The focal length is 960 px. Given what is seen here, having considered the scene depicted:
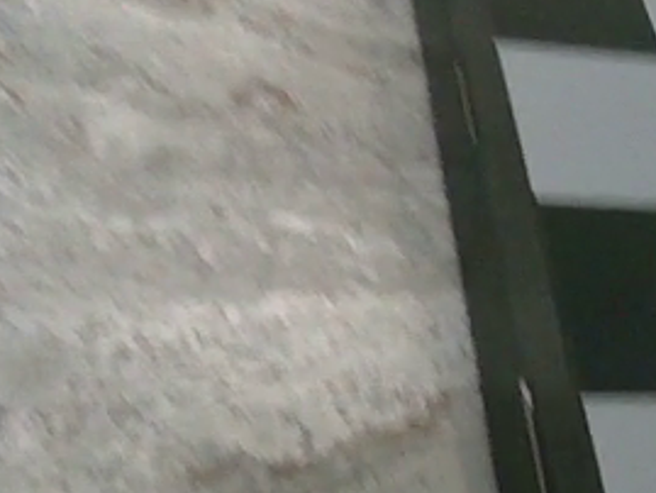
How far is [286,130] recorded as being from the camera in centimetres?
22.6

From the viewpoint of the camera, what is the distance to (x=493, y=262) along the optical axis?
0.612ft

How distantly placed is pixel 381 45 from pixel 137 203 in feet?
0.268

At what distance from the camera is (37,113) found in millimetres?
214

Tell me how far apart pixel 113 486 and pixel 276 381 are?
3.6cm

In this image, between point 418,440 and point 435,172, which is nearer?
point 418,440

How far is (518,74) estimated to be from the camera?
0.193 metres

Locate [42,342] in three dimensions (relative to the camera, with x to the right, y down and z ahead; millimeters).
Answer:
(-54, 18, 185)

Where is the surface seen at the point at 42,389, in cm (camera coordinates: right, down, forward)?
(-5.3, 2.6, 18.0)

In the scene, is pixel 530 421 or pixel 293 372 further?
pixel 293 372

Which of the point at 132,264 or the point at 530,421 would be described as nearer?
the point at 530,421

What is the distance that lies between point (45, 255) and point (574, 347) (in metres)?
0.106

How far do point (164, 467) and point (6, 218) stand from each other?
0.062m

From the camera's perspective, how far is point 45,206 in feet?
0.661

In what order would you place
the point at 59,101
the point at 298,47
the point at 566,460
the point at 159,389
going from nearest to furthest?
the point at 566,460
the point at 159,389
the point at 59,101
the point at 298,47

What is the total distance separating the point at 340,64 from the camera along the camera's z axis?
9.50 inches

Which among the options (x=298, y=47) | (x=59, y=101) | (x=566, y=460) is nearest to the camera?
(x=566, y=460)

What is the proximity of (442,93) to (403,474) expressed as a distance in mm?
90

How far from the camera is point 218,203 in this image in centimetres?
21.0

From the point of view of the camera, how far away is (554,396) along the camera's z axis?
0.160 metres

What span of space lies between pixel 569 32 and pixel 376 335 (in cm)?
7.8

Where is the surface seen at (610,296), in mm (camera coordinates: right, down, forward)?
(50, 9, 167)

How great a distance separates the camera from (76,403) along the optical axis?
180 mm
